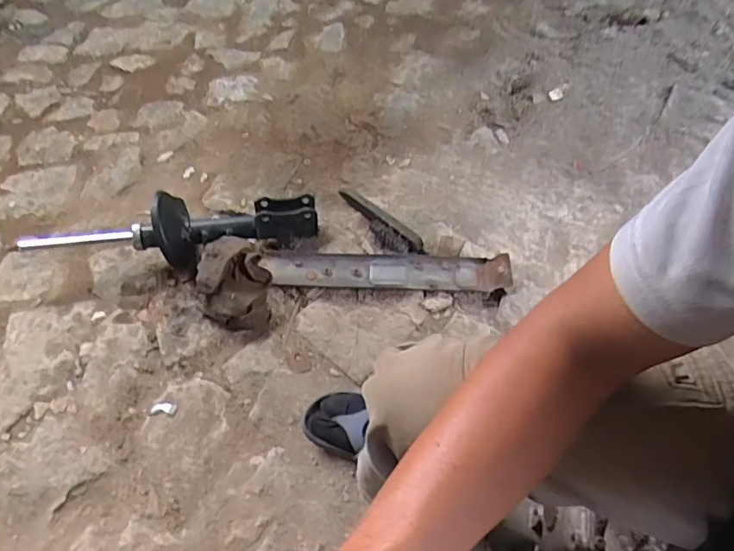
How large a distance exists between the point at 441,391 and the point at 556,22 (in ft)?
4.647

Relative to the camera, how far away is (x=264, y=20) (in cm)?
154.9

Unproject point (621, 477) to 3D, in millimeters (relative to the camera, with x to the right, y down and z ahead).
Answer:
(184, 146, 387)

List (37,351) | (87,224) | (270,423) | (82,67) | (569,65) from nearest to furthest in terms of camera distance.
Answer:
(270,423), (37,351), (87,224), (569,65), (82,67)

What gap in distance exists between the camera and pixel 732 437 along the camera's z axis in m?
0.377

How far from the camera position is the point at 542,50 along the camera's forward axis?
1.405m

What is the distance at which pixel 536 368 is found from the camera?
1.020 ft

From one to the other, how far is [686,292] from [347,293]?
77.8cm

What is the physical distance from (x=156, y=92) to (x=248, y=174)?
46.6cm

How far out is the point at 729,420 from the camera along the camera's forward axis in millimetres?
373

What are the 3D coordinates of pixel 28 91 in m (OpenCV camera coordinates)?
(-0.977, -0.530, 1.459)

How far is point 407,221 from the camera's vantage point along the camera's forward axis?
3.768ft

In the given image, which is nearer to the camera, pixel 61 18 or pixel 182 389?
pixel 182 389

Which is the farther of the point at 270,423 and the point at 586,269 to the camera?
the point at 270,423

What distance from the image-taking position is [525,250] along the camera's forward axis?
107.7cm

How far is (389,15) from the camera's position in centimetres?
150.6

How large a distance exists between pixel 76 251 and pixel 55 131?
1.447 feet

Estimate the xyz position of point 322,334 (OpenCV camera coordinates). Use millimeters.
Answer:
(-84, 109, 961)

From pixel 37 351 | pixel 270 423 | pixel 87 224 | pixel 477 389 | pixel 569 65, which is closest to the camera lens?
pixel 477 389

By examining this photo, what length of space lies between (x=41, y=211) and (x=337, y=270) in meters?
0.740

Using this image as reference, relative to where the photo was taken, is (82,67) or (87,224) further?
(82,67)

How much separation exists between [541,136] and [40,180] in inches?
47.33

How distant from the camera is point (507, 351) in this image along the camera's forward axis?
0.331m
